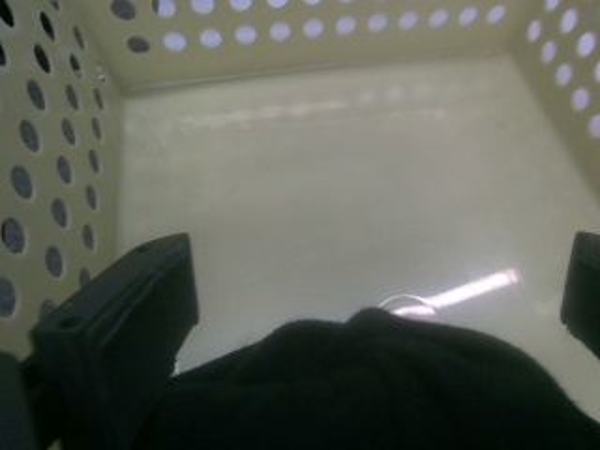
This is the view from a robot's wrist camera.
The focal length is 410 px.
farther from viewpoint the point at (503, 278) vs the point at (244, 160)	The point at (244, 160)
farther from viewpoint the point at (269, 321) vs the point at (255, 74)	The point at (255, 74)
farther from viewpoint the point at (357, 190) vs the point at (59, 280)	The point at (357, 190)
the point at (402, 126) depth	7.1 inches
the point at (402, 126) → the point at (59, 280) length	5.6 inches
